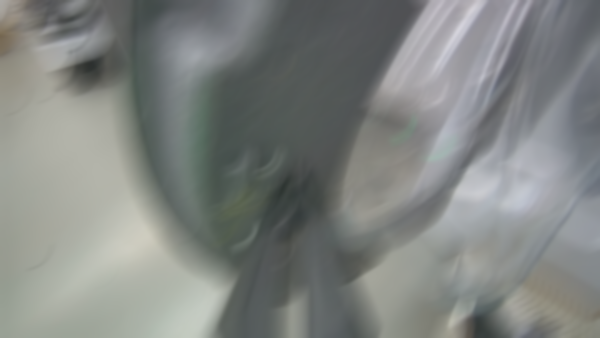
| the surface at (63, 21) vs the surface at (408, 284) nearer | The surface at (408, 284). |
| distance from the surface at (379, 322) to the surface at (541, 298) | 31.6 centimeters. |
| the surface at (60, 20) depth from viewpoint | 95.5 centimeters. |
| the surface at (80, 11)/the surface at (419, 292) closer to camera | The surface at (419, 292). |
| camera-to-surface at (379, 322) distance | 49.6 centimeters. |
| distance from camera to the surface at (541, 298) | 40.5 centimeters. |
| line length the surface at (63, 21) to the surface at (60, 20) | 2.2 centimeters. |
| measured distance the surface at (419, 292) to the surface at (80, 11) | 168.9 centimeters. |
